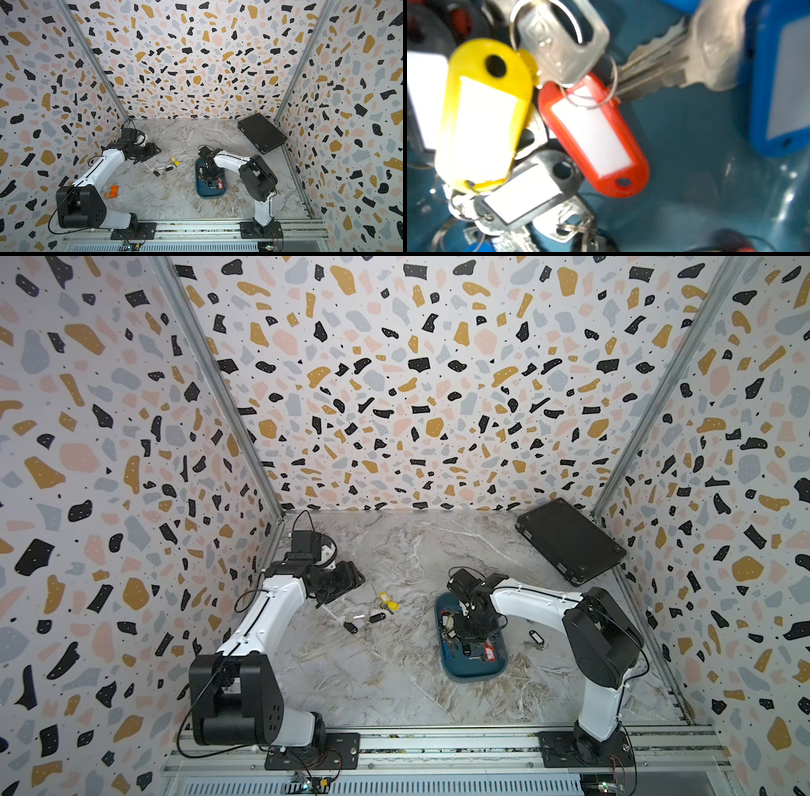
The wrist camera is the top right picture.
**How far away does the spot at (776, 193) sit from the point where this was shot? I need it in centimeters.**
The camera is 7.5 cm from the spot at (776, 193).

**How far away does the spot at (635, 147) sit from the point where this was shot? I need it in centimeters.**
The camera is 7.0 cm from the spot at (635, 147).

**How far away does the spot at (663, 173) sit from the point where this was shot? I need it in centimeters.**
The camera is 7.6 cm from the spot at (663, 173).

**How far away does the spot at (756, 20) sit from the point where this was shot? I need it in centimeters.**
The camera is 5.3 cm from the spot at (756, 20).

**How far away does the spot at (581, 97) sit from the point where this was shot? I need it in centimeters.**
The camera is 6.3 cm from the spot at (581, 97).

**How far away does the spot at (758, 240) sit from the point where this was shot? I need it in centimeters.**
The camera is 8.3 cm from the spot at (758, 240).

